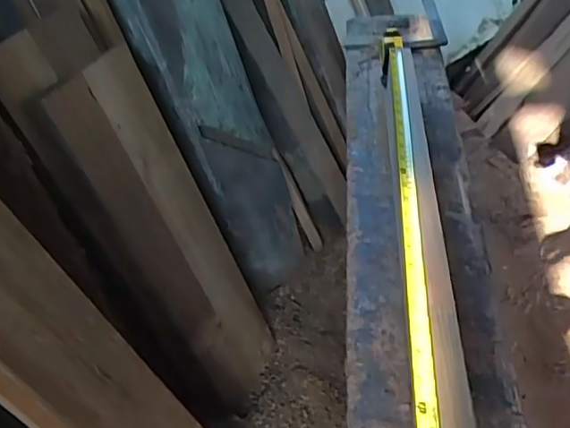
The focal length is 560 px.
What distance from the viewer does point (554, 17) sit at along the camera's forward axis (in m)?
1.902

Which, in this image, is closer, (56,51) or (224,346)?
(56,51)

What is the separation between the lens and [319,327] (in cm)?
123.6

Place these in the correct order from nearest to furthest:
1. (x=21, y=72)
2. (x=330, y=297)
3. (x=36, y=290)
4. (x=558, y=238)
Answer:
(x=36, y=290), (x=21, y=72), (x=330, y=297), (x=558, y=238)

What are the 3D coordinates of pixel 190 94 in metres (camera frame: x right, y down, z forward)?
(-0.175, -0.220, 1.029)

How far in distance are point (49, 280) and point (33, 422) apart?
0.579ft

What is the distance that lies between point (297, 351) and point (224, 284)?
0.256m

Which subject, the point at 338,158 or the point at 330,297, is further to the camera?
the point at 338,158

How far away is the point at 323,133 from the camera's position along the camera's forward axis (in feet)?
4.636

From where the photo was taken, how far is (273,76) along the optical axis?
4.078 feet

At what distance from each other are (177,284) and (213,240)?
4.26 inches

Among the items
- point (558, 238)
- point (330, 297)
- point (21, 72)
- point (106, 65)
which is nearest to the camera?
point (21, 72)

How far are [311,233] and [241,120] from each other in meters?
0.396

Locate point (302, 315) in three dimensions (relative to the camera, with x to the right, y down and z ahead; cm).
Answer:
(3.9, 23.2, 127.4)

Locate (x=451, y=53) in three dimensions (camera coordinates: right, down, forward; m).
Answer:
(0.601, -0.580, 2.017)

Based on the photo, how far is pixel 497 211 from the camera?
1.604 m

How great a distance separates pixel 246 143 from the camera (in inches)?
46.04

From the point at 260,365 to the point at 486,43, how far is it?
4.921 ft

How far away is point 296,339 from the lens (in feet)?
3.995

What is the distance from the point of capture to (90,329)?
66.2 cm

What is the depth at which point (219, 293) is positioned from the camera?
104.0 centimetres

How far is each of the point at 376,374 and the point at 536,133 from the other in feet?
4.436

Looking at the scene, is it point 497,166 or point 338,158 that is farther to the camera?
point 497,166
